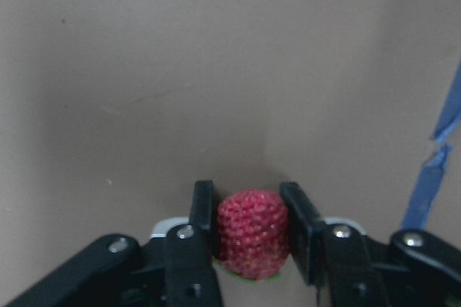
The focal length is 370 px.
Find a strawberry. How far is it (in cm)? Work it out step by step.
Pixel: (251, 215)
Edge pixels: (252, 189), (254, 279)
Span in pixels = sqrt((254 - 252)^2 + (279 - 189)^2) = 90 px
True span: about 3.1 cm
Depth = focal length * true span / span in pixels = 370 * 3.1 / 90 = 12.7 cm
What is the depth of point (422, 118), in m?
0.141
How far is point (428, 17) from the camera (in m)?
0.131
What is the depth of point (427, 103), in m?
0.140
